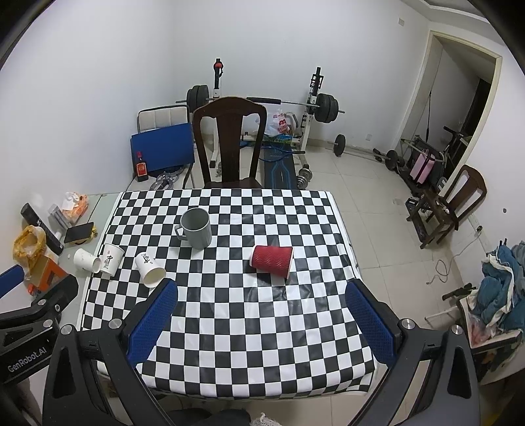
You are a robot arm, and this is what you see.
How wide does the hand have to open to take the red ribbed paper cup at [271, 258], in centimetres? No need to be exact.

roughly 8 cm

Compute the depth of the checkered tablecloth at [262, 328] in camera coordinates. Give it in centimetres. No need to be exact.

roughly 46 cm

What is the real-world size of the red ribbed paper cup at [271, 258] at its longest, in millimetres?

roughly 107 mm

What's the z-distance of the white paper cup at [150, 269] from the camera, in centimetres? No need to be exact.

roughly 45 cm

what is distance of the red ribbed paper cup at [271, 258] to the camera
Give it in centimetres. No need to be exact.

roughly 51 cm

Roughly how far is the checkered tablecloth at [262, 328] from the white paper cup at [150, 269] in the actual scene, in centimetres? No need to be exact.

roughly 32 cm

